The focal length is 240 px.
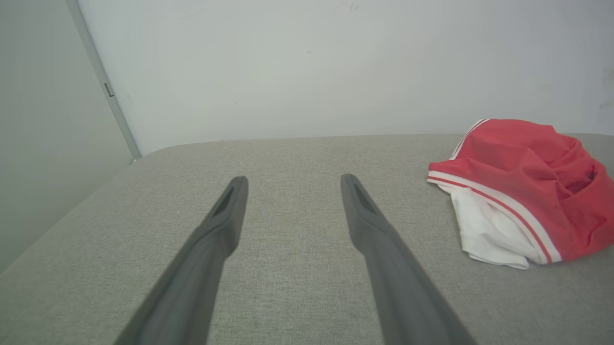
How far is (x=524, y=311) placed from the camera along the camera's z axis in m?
0.183

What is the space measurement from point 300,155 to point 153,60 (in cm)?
50.5

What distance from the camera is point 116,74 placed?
2.063 ft

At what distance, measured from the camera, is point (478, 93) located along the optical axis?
62.1 centimetres

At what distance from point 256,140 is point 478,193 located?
1.308 ft

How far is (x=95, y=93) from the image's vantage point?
597 mm

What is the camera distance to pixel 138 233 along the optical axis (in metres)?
0.277

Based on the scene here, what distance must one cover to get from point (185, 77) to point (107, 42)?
209 millimetres

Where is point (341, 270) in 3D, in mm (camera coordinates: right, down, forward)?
(36, 99, 222)

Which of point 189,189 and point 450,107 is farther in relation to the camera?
point 450,107

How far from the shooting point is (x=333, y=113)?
0.663 metres

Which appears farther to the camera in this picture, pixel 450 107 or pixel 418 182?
pixel 450 107

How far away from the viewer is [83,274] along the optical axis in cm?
23.4

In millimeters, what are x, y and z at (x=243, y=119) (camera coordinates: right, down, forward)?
(-175, -138, 684)

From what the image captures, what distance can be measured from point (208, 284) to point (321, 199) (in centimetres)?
24.5

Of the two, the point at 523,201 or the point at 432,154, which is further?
the point at 432,154

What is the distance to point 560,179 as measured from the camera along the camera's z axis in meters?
0.226

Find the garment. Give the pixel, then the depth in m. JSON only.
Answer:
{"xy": [517, 187], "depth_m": 0.228}
